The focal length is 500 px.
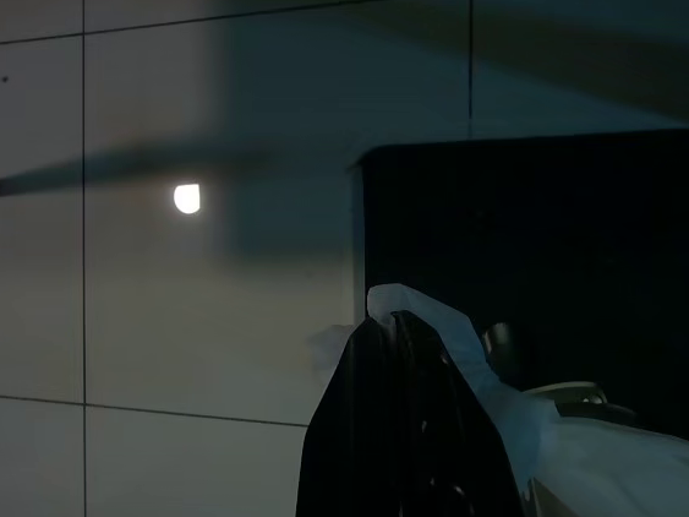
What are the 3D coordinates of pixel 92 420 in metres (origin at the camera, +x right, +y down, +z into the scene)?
(-0.402, 0.259, 0.782)

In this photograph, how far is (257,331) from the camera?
0.710 meters

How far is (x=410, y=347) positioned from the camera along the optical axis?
92mm

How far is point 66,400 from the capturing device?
0.792 m

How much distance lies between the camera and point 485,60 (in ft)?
2.094

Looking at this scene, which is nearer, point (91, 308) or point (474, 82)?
point (474, 82)

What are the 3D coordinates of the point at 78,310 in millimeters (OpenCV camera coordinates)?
(-422, 83, 783)

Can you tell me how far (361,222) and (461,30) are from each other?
281 mm

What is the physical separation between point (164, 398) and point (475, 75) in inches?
25.19

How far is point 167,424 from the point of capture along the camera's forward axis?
750mm

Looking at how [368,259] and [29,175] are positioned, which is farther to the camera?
[29,175]

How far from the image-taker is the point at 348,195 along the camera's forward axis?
673 millimetres

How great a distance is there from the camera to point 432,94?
651 millimetres

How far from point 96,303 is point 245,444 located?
0.323 metres

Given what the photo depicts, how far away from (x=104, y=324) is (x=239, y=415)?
262 mm

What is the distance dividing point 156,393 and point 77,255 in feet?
0.829

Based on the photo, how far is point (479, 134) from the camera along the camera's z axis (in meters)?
0.637

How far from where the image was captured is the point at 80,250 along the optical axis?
782 millimetres

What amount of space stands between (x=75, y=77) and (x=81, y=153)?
0.393 ft

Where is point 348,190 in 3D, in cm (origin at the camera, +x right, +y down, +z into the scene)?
(0.5, -9.1, 67.3)
